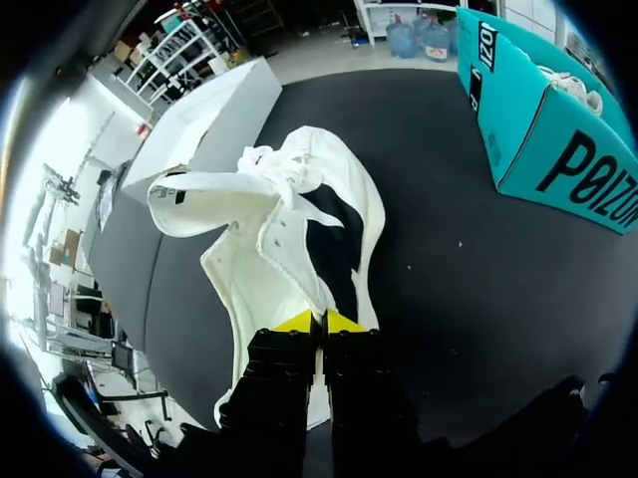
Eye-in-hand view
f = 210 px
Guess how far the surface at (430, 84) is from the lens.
around 26.3 cm
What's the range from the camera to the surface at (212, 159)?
around 25.6 cm
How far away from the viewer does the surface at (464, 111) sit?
around 22.7 cm
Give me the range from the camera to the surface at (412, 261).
around 19.5 cm
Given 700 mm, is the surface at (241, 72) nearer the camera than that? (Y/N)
Y
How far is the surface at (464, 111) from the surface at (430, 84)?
around 8.8 cm
